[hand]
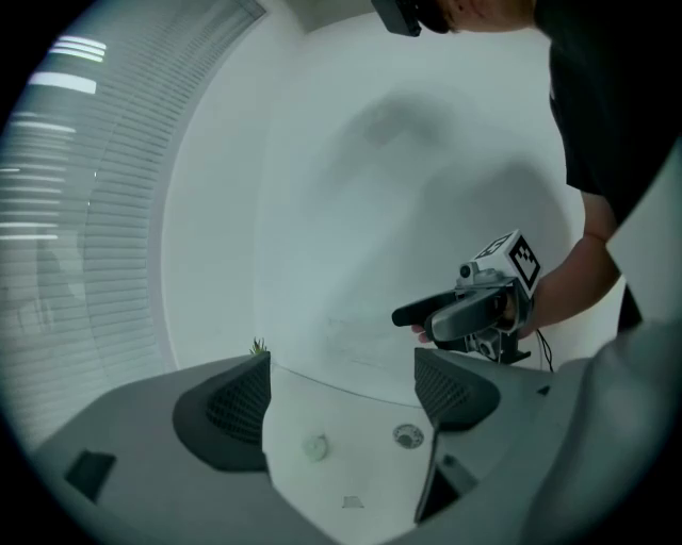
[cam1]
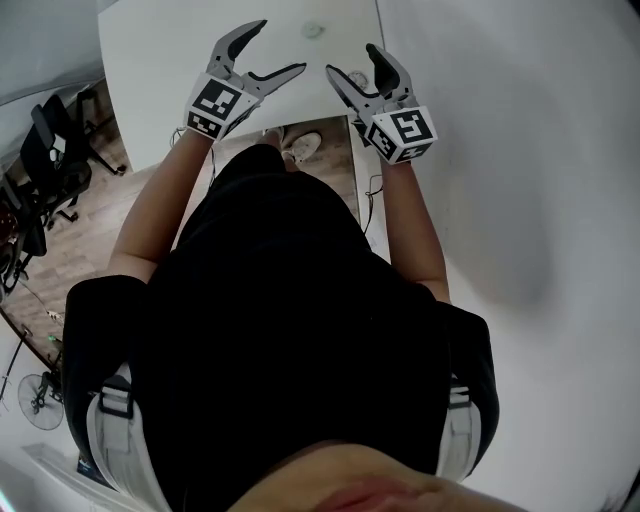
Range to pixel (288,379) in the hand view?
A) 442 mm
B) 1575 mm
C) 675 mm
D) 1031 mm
A
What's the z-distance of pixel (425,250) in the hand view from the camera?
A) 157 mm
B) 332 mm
B
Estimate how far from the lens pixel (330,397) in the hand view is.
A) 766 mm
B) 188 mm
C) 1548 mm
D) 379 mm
D
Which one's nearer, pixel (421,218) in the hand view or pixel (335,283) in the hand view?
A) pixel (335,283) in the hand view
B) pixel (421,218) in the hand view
B
